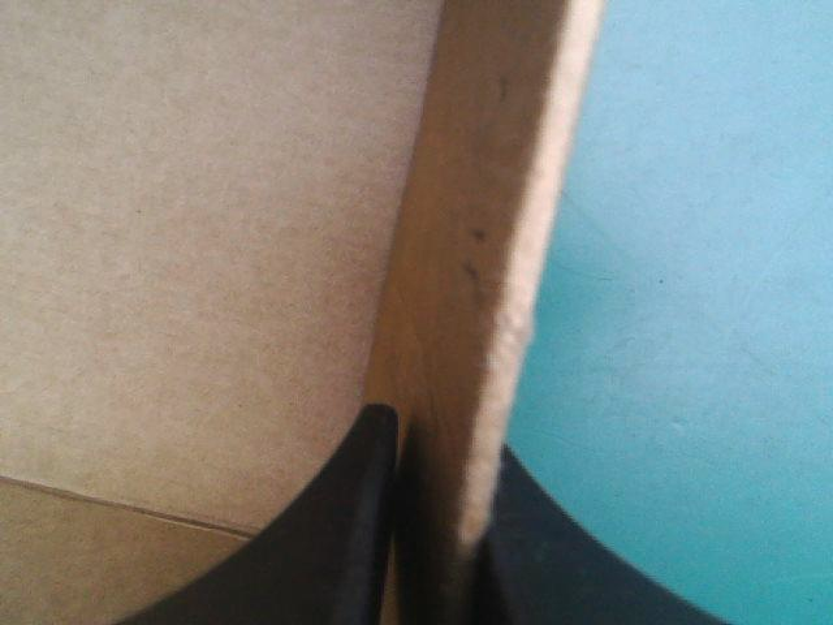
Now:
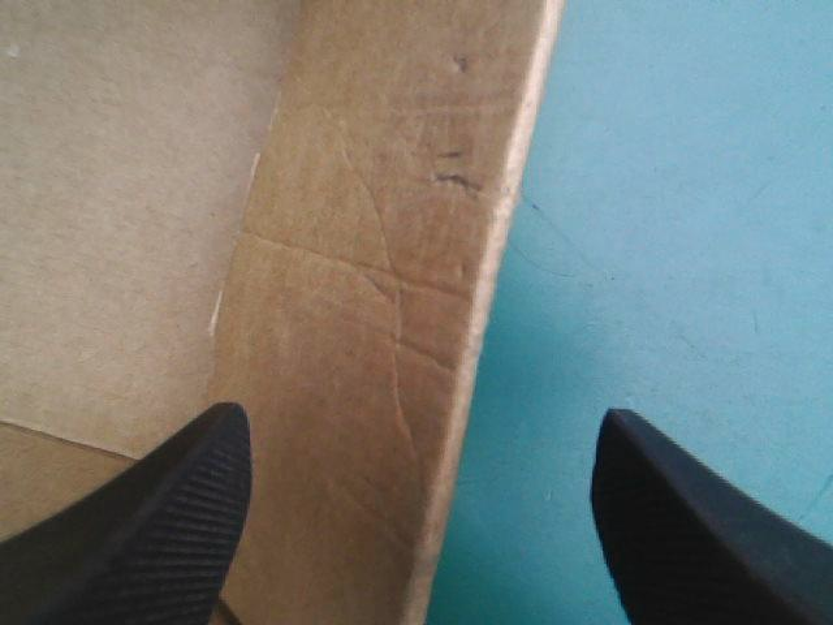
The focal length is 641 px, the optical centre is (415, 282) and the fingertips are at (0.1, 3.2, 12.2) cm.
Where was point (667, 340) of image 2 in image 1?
[726, 354]
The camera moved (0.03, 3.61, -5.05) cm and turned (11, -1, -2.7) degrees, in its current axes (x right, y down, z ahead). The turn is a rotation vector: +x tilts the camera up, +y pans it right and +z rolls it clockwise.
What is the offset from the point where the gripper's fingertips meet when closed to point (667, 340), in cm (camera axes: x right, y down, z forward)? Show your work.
In image 1: (726, 354)
Lens distortion: small
Without the rotation = (726, 354) rotated by (-11, 1, 2.7) degrees = (747, 500)
Disparity in y = 500 - 340 = 160 px
Pixels from centre = 500 - 282 = 218 px
Depth = (focal length * move down - pixels from centre * move ahead) / disparity = (641 * 3.61 - 218 * (-5.05)) / 160 = (2314.01 - (-1100.9)) / 160 = 3414.91 / 160 = 21.3 cm
Right of the camera = (x - centre x) * depth / focal length = (667 - 415) * 21.3 / 641 = 8.4 cm
Down from the camera = (y - centre y) * depth / focal length = (340 - 282) * 21.3 / 641 = 1.9 cm
Offset = (right, down, depth) - fingertips = (8.4, 1.9, 21.3) - (0.1, 3.2, 12.2) = (8.3, -1.3, 9.1) cm
Between the fingers? no
